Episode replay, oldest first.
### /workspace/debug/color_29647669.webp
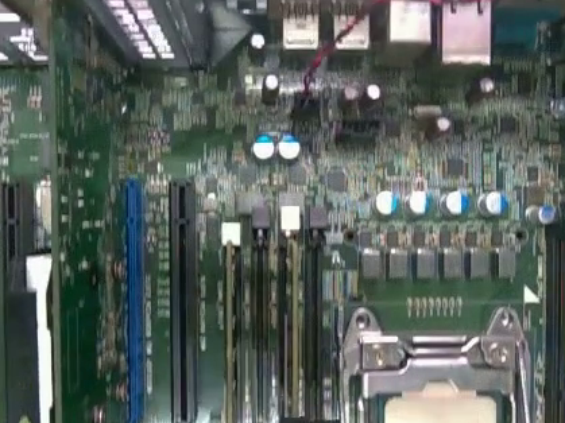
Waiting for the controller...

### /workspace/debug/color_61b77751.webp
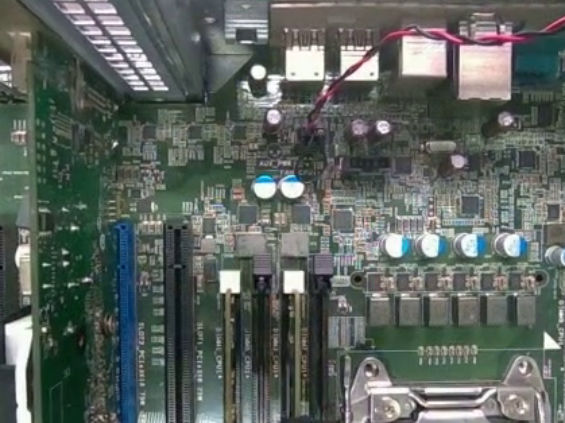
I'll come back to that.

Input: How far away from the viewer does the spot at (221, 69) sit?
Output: ~18.8 cm
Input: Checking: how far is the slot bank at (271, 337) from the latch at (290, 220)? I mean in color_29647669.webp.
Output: ~4.8 cm
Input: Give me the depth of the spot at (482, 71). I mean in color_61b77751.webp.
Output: ~16.5 cm
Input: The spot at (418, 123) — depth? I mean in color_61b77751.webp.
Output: ~19.3 cm
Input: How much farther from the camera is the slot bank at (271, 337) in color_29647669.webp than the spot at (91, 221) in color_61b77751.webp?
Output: 5.1 cm
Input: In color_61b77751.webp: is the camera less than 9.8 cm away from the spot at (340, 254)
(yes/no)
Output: no
